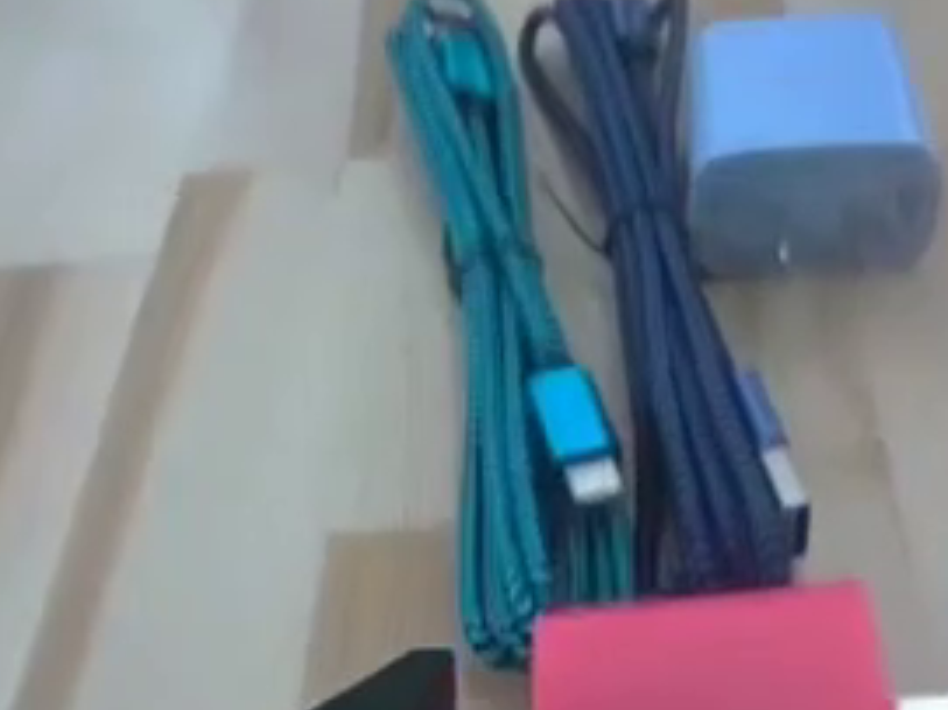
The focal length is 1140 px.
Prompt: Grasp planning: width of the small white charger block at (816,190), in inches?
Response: My estimate is 1.5in.

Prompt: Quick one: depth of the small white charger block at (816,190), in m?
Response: Depth: 0.187m.

